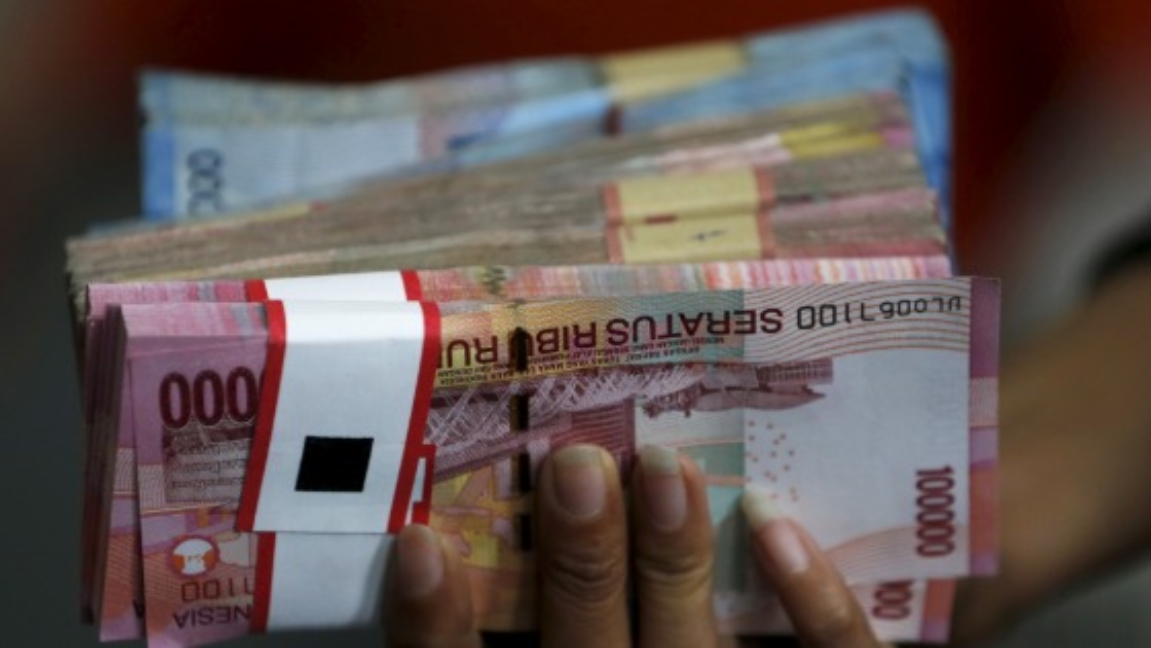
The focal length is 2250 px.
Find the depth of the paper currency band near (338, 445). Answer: 37 cm.
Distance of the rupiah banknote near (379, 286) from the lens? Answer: 37 cm.
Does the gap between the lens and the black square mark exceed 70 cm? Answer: Nope.
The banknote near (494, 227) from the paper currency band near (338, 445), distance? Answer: 6 cm.
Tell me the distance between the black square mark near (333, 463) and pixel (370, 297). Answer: 3 cm.
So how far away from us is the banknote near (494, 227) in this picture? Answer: 40 cm.
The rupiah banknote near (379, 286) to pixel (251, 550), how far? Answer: 5 cm.
